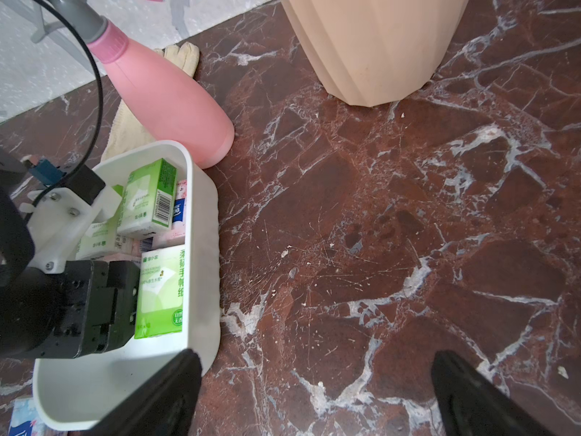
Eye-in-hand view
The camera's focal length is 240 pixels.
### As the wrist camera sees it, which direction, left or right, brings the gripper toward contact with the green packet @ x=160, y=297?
left

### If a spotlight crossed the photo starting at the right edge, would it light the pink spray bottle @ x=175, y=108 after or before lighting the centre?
after

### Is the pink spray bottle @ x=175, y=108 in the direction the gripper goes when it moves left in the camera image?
yes

